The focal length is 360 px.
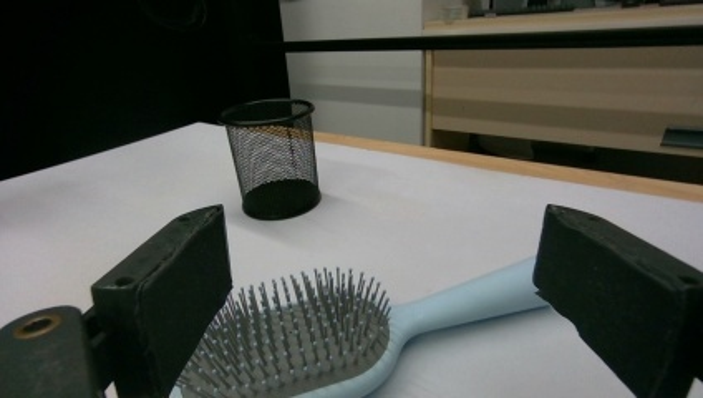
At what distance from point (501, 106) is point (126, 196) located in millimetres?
1317

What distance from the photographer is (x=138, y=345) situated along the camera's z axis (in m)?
0.062

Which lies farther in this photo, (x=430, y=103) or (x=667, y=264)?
(x=430, y=103)

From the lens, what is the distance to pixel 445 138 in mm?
1713

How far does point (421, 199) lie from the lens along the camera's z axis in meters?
0.365

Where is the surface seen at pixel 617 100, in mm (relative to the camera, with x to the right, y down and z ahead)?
(863, -317, 1157)

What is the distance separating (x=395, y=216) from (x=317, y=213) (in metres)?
0.077

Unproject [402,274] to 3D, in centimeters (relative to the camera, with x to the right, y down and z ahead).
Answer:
(3.7, 5.6, 26.4)

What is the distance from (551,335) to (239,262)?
0.733 ft

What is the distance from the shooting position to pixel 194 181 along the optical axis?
1.482 ft

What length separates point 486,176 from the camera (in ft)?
1.323

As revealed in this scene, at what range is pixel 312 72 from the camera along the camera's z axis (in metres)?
1.745

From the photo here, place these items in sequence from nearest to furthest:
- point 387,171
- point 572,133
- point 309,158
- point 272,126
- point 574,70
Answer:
point 272,126 → point 309,158 → point 387,171 → point 574,70 → point 572,133

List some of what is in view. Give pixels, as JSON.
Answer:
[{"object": "hairbrush", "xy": [332, 332]}, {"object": "mesh cup", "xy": [274, 158]}]

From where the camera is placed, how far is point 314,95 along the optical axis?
180.7cm

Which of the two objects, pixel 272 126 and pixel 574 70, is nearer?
pixel 272 126

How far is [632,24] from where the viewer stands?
101.0 cm

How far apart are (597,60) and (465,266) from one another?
1216mm
